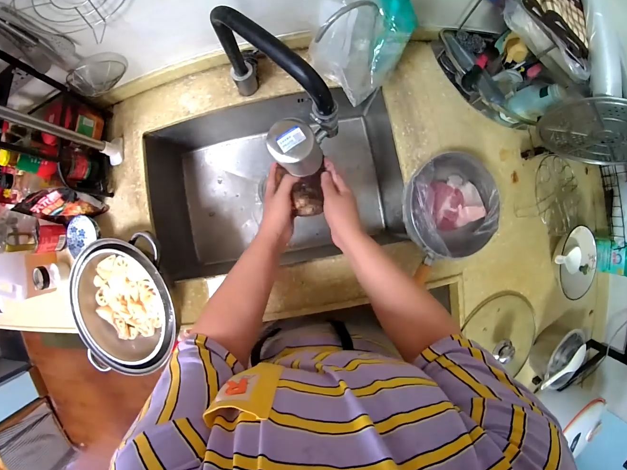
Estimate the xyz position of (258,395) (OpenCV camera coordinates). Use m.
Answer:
(-0.050, 0.150, 0.242)

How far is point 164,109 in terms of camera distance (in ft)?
1.872

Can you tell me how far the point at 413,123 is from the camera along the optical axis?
579 mm

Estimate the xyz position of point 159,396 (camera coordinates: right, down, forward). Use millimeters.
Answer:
(-164, 178, 251)

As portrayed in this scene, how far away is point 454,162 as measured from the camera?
0.566 metres

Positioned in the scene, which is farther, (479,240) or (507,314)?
(507,314)

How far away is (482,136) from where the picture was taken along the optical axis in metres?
0.588

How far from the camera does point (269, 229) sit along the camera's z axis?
48.2 cm

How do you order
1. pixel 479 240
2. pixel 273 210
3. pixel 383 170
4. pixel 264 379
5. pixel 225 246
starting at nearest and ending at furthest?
pixel 264 379, pixel 273 210, pixel 479 240, pixel 383 170, pixel 225 246

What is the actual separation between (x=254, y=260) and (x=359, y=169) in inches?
19.73

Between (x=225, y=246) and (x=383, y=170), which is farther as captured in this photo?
(x=225, y=246)

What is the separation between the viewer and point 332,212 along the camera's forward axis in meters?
0.482

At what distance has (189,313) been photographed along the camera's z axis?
58.4 cm

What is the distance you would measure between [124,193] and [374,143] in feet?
2.170

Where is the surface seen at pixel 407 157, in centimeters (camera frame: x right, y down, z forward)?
(19.6, -16.1, 57.8)

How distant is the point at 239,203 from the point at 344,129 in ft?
1.210

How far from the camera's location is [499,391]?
226 mm

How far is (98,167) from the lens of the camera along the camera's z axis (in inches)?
21.41

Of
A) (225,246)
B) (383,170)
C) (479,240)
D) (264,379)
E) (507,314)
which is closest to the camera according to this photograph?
(264,379)

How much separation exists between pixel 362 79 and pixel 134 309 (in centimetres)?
64.2

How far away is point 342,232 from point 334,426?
1.030ft

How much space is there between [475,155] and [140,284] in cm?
80.2
